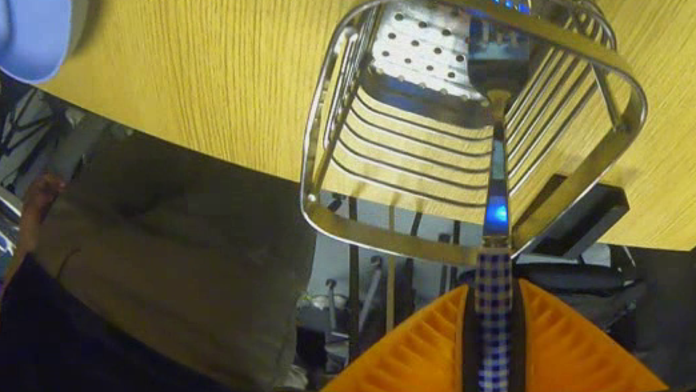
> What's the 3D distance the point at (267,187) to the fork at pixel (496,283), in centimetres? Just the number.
46.9
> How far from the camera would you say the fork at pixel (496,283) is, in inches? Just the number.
4.8
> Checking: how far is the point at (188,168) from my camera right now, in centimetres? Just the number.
54.9
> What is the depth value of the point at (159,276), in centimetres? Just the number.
42.3
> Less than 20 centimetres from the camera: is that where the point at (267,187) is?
nope
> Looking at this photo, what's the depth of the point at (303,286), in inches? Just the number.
22.0
